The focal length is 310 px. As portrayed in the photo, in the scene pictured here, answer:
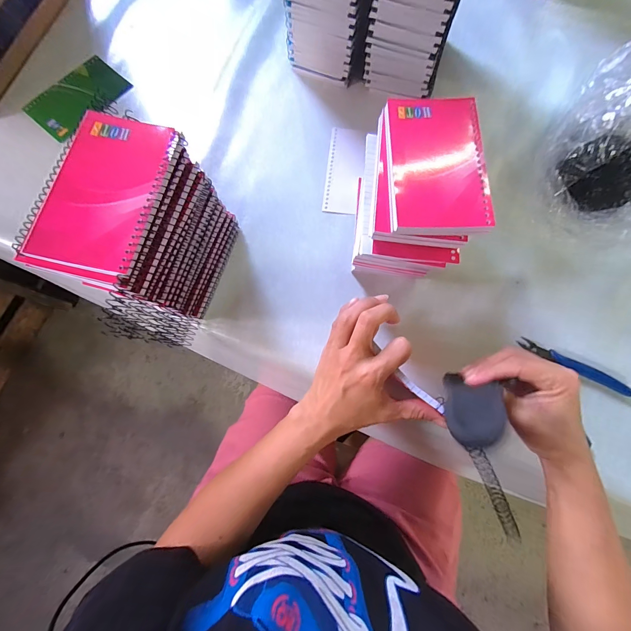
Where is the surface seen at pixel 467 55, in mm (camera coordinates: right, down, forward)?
(221, -378, 457)

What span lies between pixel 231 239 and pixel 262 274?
5.8 centimetres

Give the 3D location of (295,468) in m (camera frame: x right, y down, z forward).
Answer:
(-0.019, 0.143, 0.293)

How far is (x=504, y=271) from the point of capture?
1.246 ft

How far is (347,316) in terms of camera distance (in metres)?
0.28

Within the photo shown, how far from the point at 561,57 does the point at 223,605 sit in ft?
2.41

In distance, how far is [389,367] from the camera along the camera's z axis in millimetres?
269

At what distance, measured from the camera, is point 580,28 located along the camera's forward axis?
45.9cm

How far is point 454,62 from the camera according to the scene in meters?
0.46

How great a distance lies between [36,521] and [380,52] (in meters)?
1.51

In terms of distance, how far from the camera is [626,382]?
0.35 m

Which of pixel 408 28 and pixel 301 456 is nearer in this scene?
pixel 301 456

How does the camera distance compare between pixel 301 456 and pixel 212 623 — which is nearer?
pixel 212 623

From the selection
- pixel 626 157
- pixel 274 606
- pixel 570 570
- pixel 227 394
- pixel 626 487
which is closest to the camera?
pixel 274 606

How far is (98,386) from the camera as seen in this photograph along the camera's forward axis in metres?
1.11

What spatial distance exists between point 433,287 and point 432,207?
13.6 centimetres

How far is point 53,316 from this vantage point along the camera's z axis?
1.14 m

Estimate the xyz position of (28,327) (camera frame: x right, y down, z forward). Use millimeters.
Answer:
(-996, 40, 1092)

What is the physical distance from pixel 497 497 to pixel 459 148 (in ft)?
1.04

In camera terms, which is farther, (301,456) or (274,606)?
(301,456)

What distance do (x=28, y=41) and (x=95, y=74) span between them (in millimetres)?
98

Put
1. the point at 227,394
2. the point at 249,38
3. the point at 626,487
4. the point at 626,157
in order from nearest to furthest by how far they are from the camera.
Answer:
1. the point at 626,487
2. the point at 626,157
3. the point at 249,38
4. the point at 227,394

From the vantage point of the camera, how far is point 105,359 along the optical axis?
1121mm
